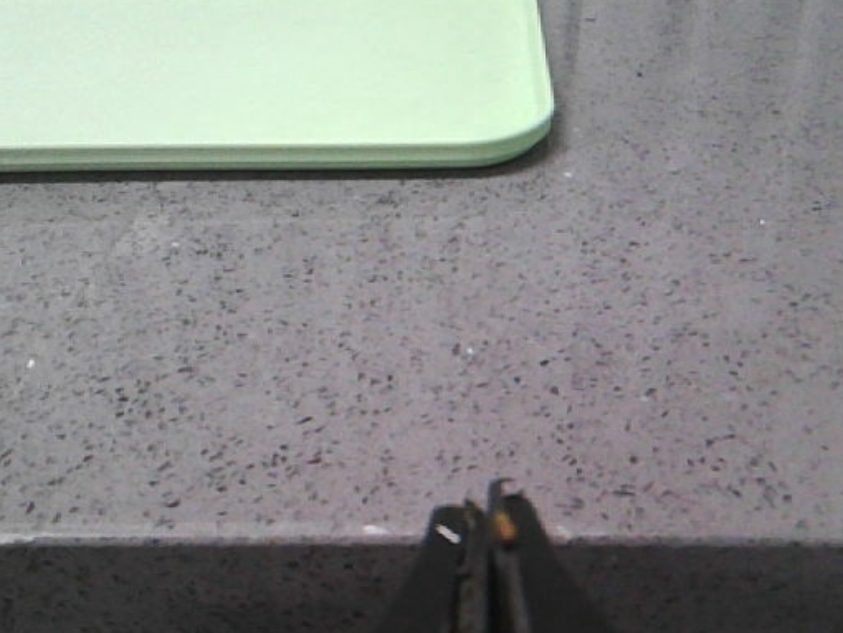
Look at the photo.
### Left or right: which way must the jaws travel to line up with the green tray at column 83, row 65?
left

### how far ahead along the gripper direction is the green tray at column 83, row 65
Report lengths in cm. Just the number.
30.6

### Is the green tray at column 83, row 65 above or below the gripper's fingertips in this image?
above

